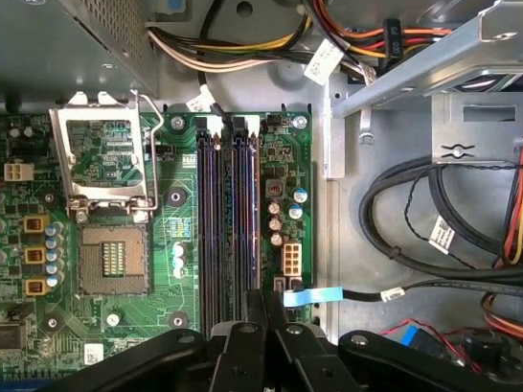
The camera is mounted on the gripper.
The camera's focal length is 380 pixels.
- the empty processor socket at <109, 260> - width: 4.0 cm
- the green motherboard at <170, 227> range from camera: 22.5 cm
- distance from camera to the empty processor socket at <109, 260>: 22.4 cm
